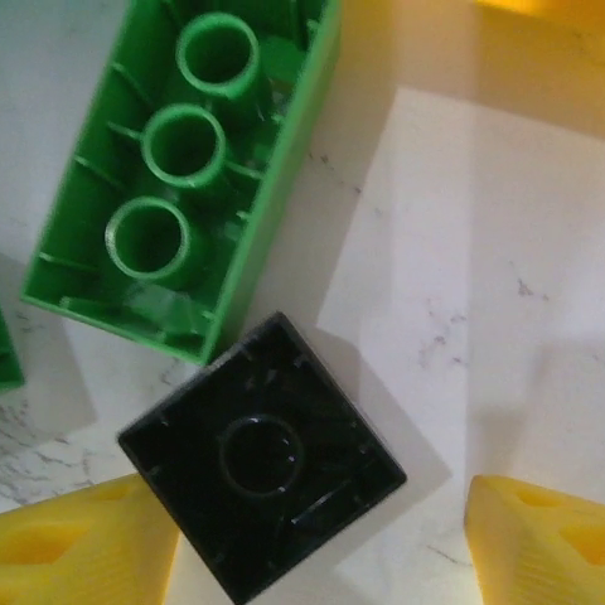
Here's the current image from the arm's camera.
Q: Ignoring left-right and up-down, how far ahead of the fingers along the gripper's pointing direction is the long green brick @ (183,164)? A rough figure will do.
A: about 24 millimeters
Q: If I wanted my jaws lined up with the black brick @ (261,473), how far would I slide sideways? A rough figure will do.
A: 10 millimeters to the left
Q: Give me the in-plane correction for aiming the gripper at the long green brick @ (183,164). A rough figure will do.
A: 26 millimeters to the left and 57 millimeters up
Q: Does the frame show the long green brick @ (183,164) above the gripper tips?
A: yes
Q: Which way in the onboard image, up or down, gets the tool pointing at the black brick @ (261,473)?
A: up
